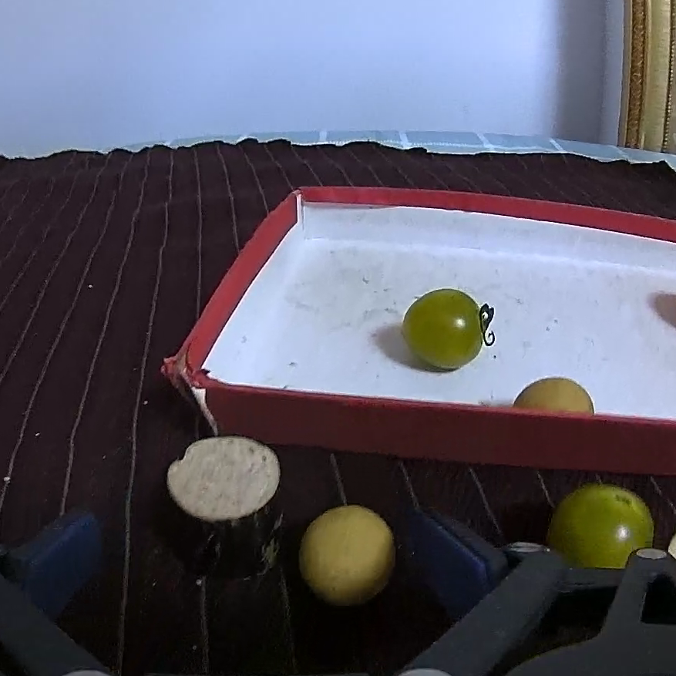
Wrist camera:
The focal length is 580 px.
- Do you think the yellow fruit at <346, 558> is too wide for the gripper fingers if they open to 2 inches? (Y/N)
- N
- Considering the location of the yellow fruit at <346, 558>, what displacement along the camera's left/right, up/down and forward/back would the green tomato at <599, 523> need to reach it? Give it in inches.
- left by 2.7 inches; down by 0.3 inches; forward by 0.6 inches
